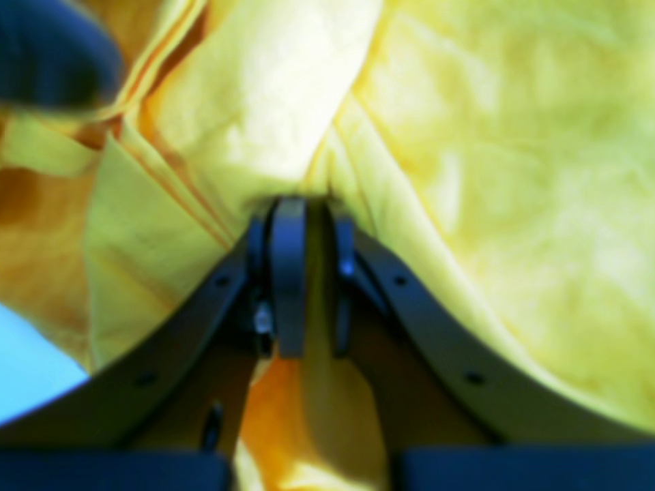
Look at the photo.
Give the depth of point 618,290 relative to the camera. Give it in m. Looks like 0.102 m.
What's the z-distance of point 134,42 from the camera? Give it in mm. It's 105 mm away.
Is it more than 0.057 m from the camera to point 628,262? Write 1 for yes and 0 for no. 1
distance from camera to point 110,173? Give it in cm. Estimated at 10.8 cm.
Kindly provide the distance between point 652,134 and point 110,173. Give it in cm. Roughly 14.7 cm in a straight line.
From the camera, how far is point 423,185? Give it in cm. I'd estimate 10.6 cm.
